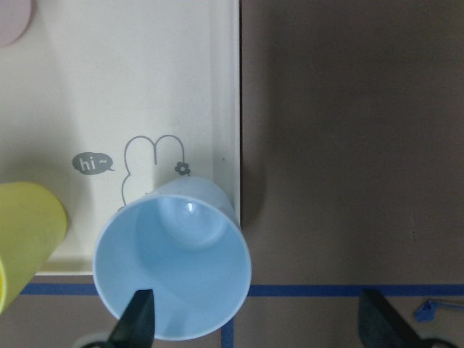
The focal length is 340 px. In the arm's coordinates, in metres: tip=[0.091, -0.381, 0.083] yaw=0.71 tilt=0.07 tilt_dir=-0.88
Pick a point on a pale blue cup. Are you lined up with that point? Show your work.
Pale blue cup: at (175, 243)
Where the gripper would land: (251, 229)
Gap right in the image ≈ -0.056 m
Gap up in the image ≈ -0.005 m
Image right, in the arm's axes = (cos(yaw), sin(yaw)) = (cos(0.71), sin(0.71)) = (0.758, 0.652)
Image up, in the arm's axes = (-sin(yaw), cos(yaw)) = (-0.652, 0.758)
Move = gap right × image right + gap up × image up = -0.056 × (0.758, 0.652) + (-0.005) × (-0.652, 0.758) = (-0.039, -0.040) m
New position = tip + move = (0.091, -0.381) + (-0.039, -0.040) = (0.052, -0.421) m
Length of the move = √((-0.039)² + (-0.040)²) = 0.056 m
Lined up (within 0.02 m)? 0.056 ≥ 0.02, so no
